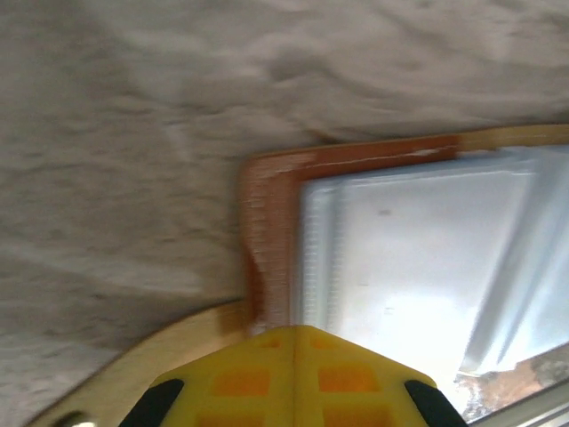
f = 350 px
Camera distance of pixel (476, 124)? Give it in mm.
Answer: Around 94 mm.
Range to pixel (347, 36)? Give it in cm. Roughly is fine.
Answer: It's about 7 cm away.
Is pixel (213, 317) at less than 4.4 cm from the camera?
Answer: no
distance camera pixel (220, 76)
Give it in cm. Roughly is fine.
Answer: About 7 cm from the camera.
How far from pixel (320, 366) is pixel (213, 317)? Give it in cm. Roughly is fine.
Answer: My estimate is 4 cm.
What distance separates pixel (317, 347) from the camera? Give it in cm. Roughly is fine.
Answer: Approximately 8 cm.
